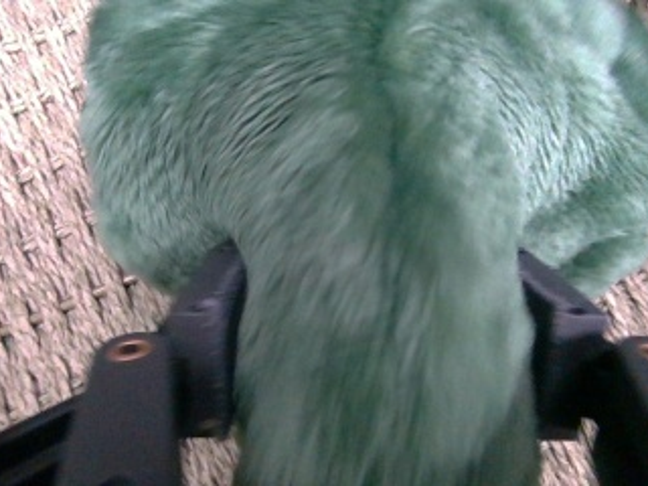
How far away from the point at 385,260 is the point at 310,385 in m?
0.02

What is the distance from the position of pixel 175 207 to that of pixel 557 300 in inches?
2.95

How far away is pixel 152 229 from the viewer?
94mm

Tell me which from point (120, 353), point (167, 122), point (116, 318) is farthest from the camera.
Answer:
point (116, 318)

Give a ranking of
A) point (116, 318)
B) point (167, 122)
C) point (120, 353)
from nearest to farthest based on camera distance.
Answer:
point (120, 353) < point (167, 122) < point (116, 318)

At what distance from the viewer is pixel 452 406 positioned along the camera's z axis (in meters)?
0.07

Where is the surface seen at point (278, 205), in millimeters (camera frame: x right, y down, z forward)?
(-8, -7, 79)

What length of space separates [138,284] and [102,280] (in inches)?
0.50

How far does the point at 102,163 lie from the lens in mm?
94

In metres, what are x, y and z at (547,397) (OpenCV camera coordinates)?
(0.038, 0.026, 0.074)

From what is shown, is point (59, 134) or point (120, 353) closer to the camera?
point (120, 353)

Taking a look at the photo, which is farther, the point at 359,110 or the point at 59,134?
the point at 59,134

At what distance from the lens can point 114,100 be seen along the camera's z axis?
93mm

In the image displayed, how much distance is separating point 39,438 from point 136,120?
61 mm

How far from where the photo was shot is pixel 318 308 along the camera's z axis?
72 mm

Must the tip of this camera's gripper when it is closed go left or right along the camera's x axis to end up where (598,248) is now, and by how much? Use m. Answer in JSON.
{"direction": "right", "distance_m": 0.053}

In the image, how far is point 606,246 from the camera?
9.9cm

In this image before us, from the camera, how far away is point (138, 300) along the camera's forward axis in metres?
0.15

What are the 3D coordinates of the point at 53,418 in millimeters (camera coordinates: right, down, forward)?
(-40, 26, 65)

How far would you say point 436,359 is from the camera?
0.07 meters

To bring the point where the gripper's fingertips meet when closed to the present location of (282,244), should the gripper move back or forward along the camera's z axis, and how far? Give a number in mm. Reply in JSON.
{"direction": "back", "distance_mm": 36}

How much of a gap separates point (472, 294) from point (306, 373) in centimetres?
3.0

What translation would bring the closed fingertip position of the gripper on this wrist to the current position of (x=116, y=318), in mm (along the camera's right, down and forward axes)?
(-80, 18, 34)

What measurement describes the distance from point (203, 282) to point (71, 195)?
0.335 ft

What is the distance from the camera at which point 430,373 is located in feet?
0.22

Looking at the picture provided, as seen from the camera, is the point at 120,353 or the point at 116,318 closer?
the point at 120,353

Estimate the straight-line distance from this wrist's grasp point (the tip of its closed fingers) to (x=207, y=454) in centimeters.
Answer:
7.2
